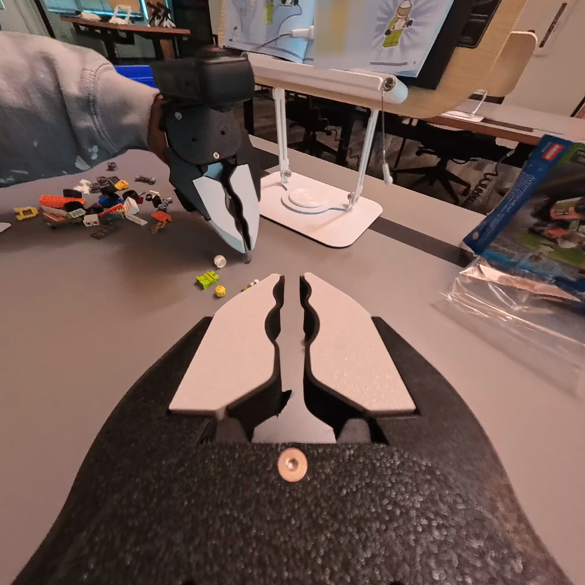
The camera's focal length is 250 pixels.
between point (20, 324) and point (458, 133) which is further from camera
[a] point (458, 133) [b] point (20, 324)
[a] point (458, 133)
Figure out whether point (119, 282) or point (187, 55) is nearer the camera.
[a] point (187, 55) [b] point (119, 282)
[b] point (119, 282)
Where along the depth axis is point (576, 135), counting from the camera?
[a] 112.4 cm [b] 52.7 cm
[a] 112.4 cm
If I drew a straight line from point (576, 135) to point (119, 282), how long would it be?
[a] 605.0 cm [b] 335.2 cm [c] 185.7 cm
[c] 185.7 cm
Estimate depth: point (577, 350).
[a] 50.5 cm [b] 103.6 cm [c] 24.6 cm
[c] 24.6 cm
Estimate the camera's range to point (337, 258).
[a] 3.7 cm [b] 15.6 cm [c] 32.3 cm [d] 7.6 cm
[c] 32.3 cm
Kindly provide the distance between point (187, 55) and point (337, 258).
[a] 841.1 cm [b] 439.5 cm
[b] 439.5 cm
